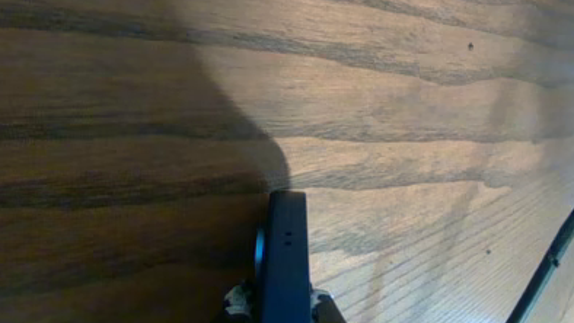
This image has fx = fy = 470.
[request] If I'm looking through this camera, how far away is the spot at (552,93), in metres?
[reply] Approximately 0.220 m.
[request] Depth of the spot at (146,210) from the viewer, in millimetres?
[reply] Approximately 82 mm.
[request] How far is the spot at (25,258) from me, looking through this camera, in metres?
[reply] Approximately 0.070 m.
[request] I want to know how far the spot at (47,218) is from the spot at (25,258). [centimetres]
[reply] Approximately 0.7 cm.
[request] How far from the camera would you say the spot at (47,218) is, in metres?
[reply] Approximately 0.070 m.
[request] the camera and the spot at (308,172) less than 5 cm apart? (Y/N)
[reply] N.
